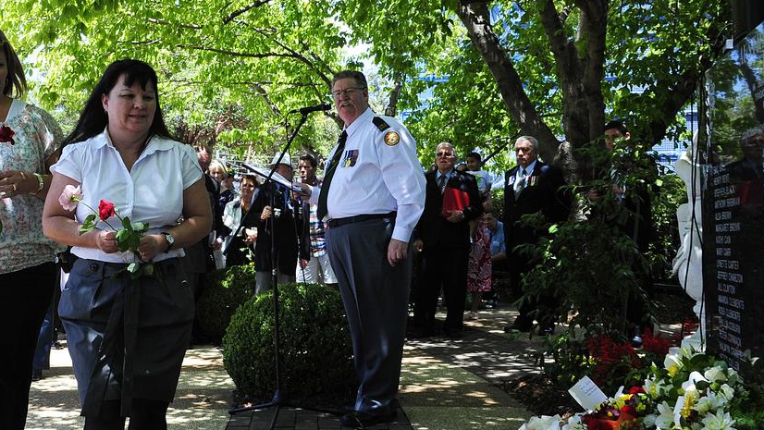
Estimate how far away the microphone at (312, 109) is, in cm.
600.8
